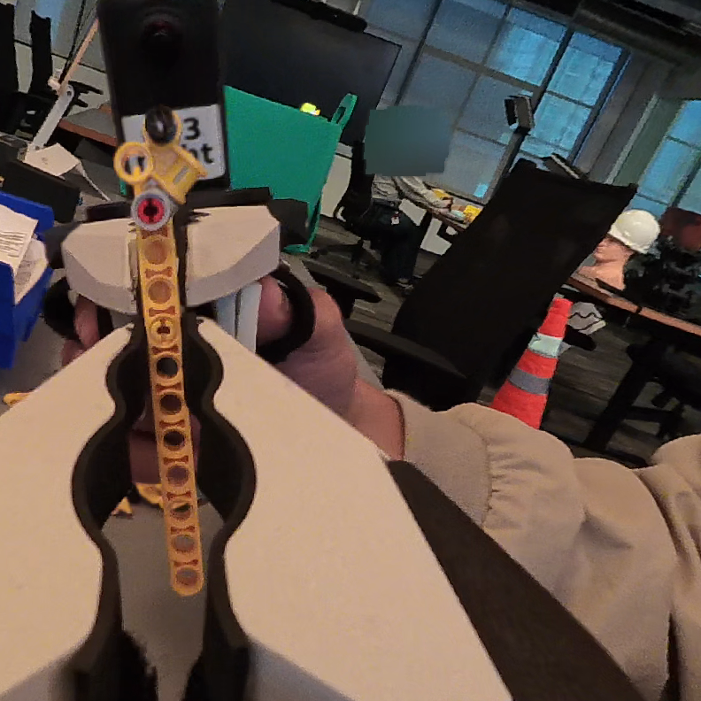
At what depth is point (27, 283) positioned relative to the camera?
53.8 cm

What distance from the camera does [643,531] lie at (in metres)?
0.410

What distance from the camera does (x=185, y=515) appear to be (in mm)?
138

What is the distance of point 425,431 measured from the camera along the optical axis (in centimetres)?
35.8

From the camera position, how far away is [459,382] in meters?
1.247

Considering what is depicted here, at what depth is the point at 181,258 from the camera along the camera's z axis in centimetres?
16.7

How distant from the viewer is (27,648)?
0.063 meters
